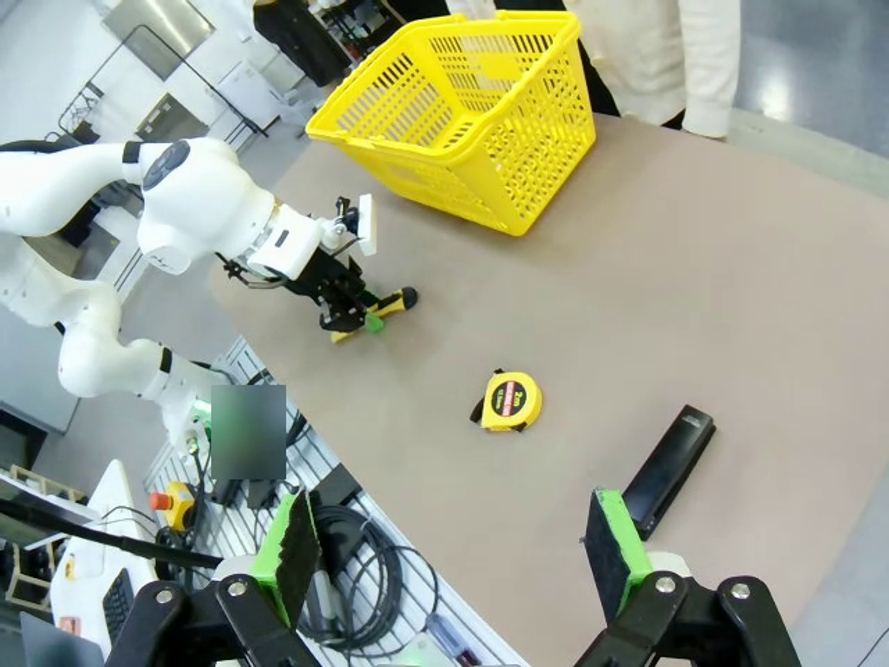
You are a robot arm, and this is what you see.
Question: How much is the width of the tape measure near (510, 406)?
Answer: 2.4 inches

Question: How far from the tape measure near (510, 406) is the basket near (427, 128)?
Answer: 20.1 inches

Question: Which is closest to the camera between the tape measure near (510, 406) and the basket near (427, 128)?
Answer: the tape measure

